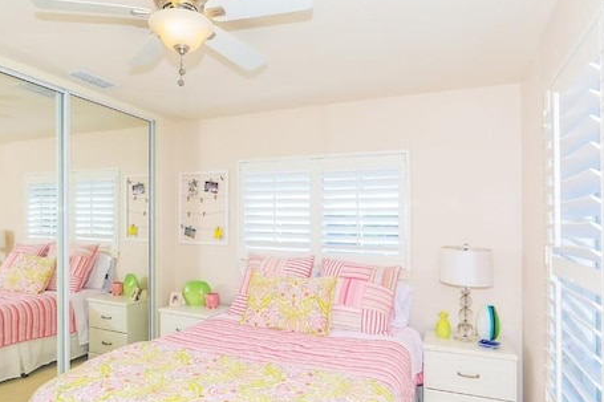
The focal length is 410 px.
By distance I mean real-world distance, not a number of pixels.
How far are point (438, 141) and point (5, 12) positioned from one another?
9.03 feet

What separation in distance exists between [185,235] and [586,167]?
322cm

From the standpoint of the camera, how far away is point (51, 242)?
8.79 ft

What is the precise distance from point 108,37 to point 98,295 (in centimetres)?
192

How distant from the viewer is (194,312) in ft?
10.9

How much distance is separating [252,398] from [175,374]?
0.43 m

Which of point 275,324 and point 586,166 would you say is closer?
point 586,166

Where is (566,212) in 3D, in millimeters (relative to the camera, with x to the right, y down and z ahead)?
(1028, 50, 1705)

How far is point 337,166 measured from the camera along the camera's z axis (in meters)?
3.38

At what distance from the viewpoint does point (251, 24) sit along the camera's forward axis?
2.01 meters

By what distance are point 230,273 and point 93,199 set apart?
135 centimetres

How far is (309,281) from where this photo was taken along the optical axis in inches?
110

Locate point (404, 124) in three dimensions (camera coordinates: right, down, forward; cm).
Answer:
(77, -58, 325)

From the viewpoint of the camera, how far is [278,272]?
10.4 feet

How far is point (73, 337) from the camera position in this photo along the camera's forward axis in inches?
111

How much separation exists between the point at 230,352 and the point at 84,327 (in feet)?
4.65

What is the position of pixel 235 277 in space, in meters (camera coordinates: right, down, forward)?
(-0.61, 0.70, 3.71)

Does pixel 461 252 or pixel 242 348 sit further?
pixel 461 252

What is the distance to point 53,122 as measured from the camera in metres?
2.74

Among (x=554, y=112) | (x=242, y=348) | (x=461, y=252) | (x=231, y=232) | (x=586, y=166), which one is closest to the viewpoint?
(x=586, y=166)

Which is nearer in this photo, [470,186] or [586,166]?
[586,166]

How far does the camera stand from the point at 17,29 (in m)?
2.01

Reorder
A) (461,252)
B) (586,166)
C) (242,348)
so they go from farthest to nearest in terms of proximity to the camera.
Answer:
(461,252)
(242,348)
(586,166)
